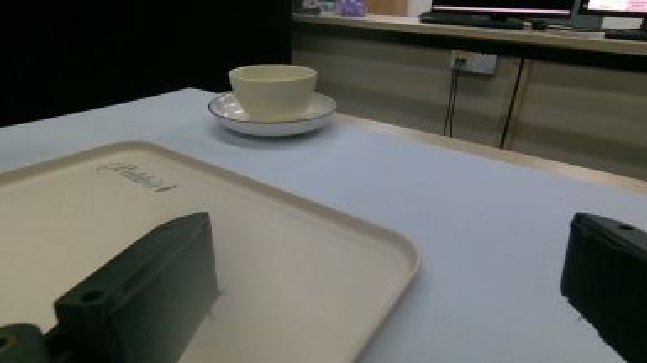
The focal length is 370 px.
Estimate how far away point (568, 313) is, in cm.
23.5
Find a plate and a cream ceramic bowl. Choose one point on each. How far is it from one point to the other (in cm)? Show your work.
Plate: pixel (283, 130), depth ~ 45.8 cm
Cream ceramic bowl: pixel (273, 88), depth ~ 45.6 cm
Gap across the image ~ 5.4 cm
Depth gap = 45.8 - 45.6 = 0.2 cm
Distance = sqrt(gap across the image**2 + depth gap**2) = sqrt(5.4**2 + 0.2**2) = 5.4 cm
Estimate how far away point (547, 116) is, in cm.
136.8
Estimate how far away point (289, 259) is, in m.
0.267
